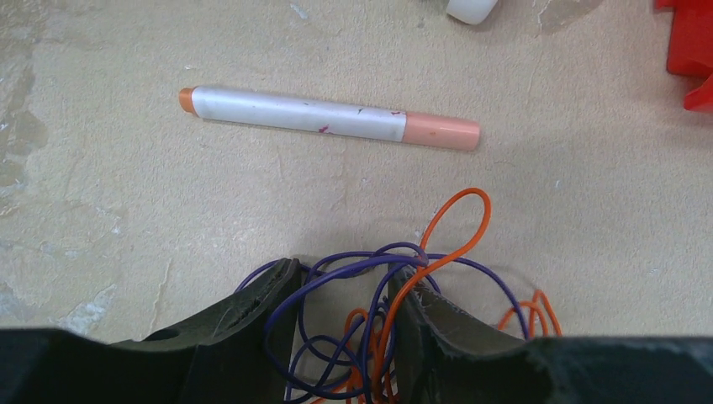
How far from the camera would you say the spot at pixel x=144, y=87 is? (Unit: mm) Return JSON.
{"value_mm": 155}
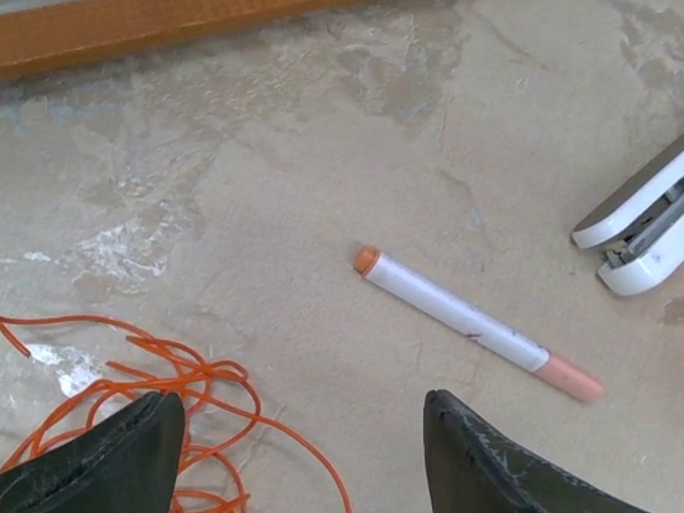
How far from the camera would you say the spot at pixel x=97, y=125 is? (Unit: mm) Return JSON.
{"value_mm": 250}
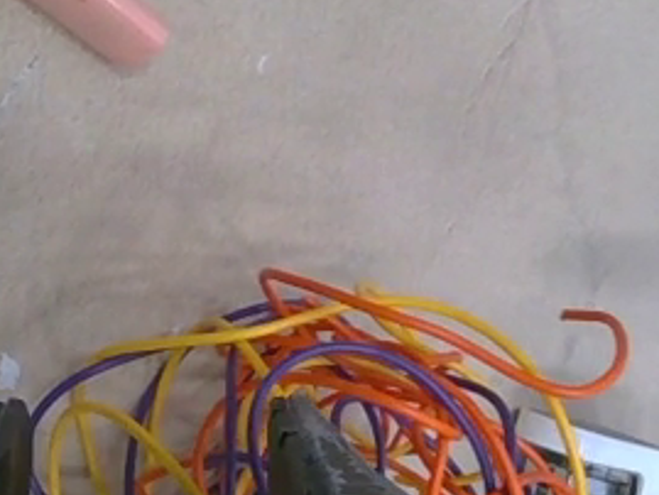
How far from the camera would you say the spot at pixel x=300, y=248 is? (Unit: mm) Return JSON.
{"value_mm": 236}
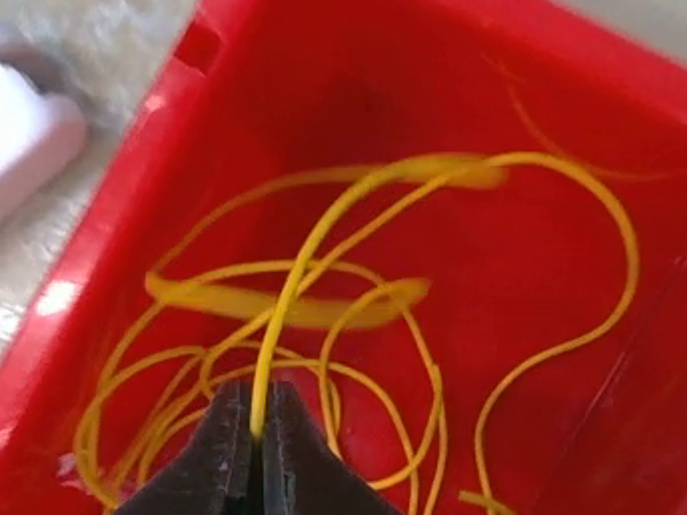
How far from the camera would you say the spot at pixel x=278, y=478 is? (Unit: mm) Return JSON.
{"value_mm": 98}
